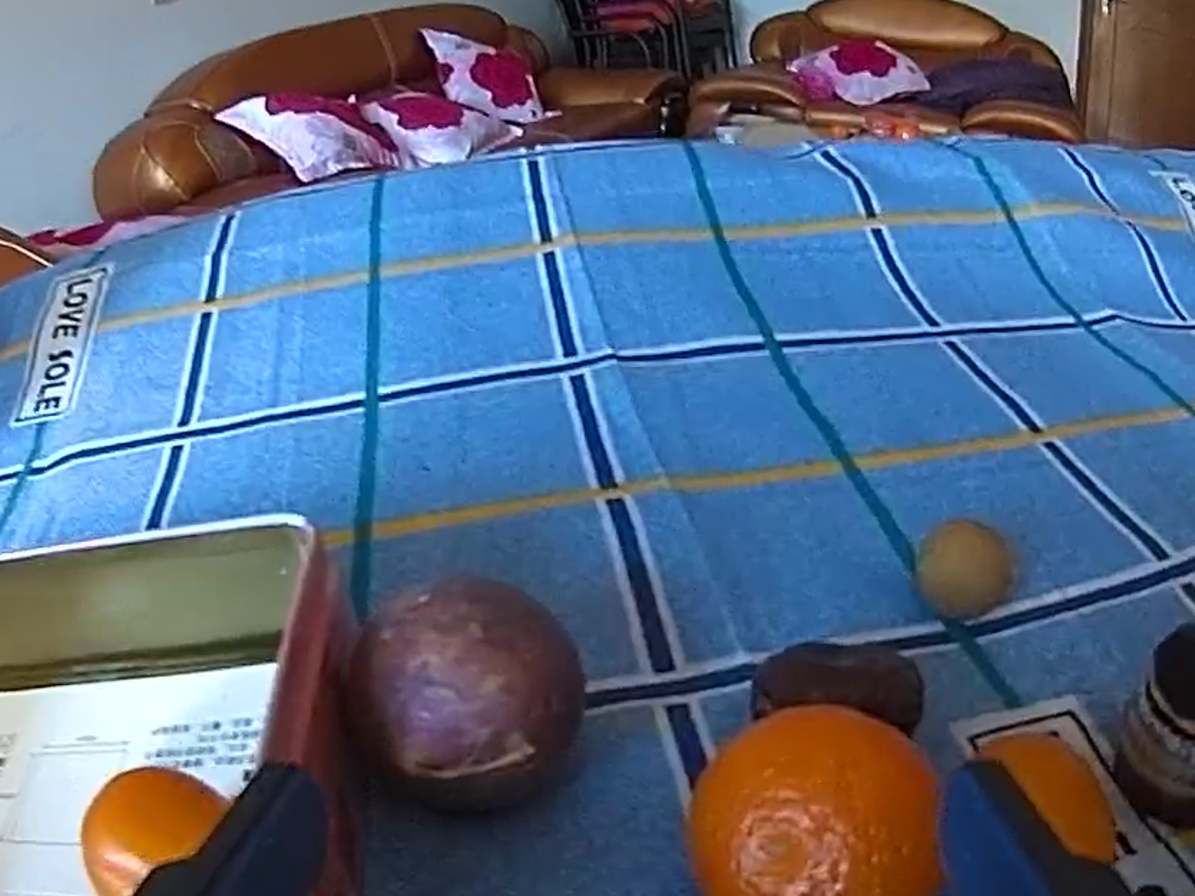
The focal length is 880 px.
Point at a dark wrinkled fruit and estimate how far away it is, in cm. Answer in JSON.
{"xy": [866, 678], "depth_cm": 17.4}
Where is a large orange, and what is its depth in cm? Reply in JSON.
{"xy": [817, 813], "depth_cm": 13.4}
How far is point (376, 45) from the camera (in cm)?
256.5
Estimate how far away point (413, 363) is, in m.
0.328
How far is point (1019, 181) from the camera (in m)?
0.404
